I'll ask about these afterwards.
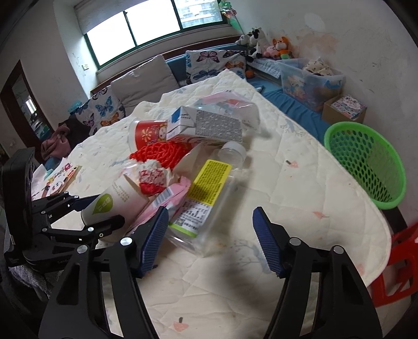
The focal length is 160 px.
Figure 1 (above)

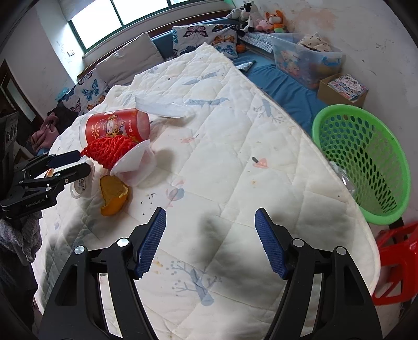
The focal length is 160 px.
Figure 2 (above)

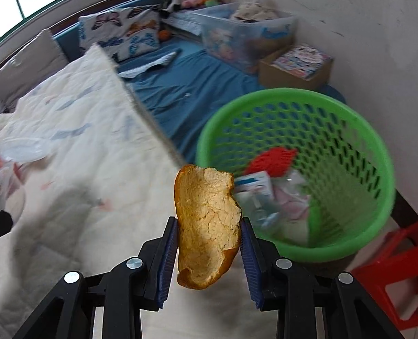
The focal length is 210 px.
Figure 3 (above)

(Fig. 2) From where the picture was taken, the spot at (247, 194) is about 17.0 centimetres away.
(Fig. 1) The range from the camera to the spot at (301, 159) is 23.5 centimetres.
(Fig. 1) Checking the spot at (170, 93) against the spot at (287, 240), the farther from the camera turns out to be the spot at (170, 93).
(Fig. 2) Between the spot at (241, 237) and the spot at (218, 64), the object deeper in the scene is the spot at (218, 64).
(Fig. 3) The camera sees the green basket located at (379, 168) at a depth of 22.6 centimetres.
